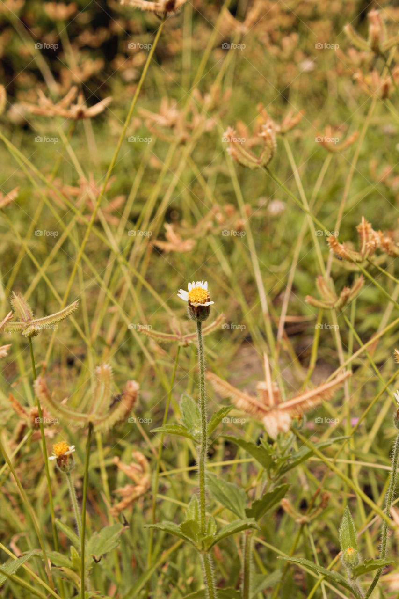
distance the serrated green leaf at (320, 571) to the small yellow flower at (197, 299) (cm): 10
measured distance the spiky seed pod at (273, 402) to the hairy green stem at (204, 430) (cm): 5
